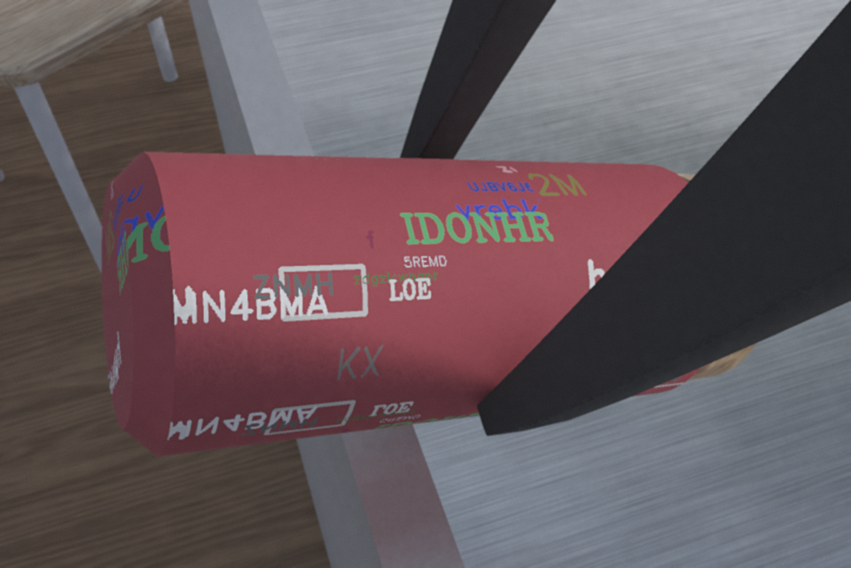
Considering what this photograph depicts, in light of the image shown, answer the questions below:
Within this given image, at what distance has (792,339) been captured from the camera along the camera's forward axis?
428 mm

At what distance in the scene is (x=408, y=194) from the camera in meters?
0.175

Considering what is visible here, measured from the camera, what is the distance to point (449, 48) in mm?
191

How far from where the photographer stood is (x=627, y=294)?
0.456ft

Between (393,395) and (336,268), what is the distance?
0.030m

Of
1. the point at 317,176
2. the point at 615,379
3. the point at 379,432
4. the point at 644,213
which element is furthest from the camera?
the point at 379,432

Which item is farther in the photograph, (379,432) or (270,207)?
(379,432)

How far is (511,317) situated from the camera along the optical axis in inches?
6.98

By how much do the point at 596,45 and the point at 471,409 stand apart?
0.433 m

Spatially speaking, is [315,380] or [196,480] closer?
[315,380]

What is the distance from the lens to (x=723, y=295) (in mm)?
119

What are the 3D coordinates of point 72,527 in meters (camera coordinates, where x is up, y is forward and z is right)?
(-0.322, 1.146, -0.468)

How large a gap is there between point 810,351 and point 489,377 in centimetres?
29.9

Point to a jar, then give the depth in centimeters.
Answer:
(347, 286), 16.1 centimeters

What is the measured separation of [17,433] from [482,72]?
4.025 ft

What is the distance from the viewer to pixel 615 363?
143 mm

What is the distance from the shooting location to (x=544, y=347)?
0.163 m

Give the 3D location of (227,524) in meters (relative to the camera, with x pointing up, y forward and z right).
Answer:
(-0.319, 1.150, -0.263)
